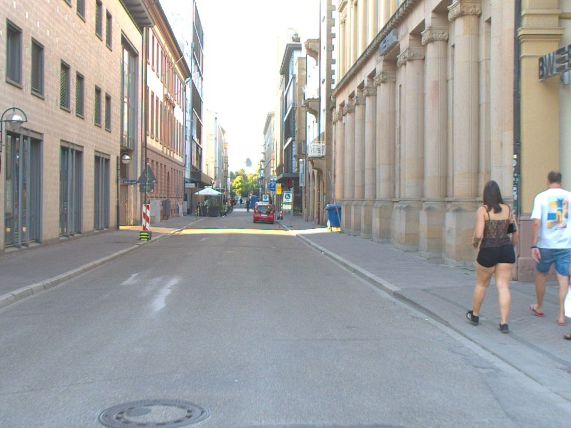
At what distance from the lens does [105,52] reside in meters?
34.5

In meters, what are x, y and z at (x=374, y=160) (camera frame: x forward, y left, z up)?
(31.76, -3.64, 2.10)

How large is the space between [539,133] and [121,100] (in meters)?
28.0

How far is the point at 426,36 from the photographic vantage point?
2086 cm

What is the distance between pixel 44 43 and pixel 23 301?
13.7m

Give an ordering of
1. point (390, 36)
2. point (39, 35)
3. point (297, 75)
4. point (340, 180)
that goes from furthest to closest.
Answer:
point (297, 75), point (340, 180), point (390, 36), point (39, 35)

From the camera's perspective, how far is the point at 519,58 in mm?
14130

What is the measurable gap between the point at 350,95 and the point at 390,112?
985 centimetres

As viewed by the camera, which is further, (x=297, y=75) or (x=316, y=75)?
(x=297, y=75)

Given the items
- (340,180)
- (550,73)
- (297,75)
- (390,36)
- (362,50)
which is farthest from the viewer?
(297,75)

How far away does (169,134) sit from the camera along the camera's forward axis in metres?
63.6

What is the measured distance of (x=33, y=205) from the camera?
24.0 m

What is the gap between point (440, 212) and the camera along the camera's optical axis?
812 inches

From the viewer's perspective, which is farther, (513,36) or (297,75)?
(297,75)

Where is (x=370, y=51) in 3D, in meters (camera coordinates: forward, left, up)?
(30.17, -3.32, 6.08)

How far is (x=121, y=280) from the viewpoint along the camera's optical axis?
15.0 m

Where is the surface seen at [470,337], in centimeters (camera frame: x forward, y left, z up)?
(848, -201, -128)

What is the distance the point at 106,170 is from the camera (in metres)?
35.1

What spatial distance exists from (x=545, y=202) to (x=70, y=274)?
34.6ft

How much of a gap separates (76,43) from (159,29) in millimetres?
27064

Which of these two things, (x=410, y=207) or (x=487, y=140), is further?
(x=410, y=207)

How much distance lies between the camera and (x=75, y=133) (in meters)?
28.5

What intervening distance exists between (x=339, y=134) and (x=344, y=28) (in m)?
5.33
